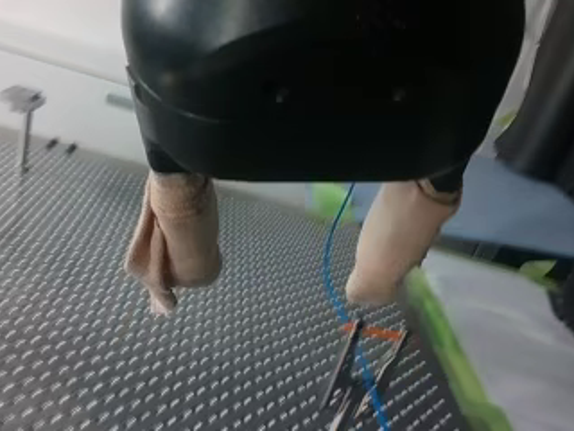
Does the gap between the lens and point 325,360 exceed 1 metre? no
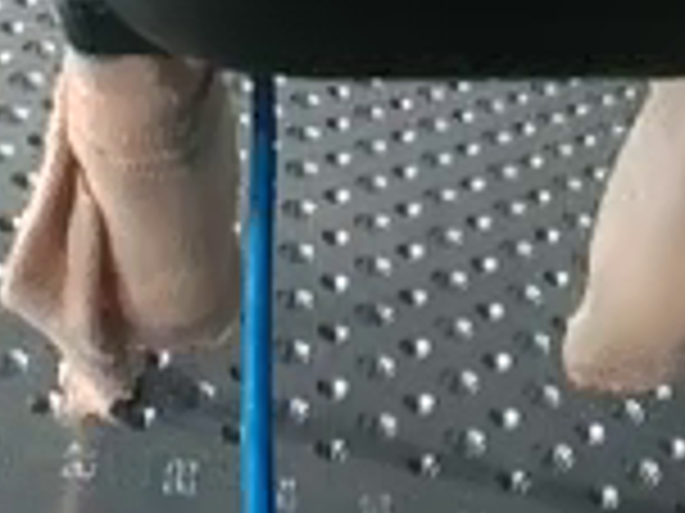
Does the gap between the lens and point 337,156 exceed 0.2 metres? yes
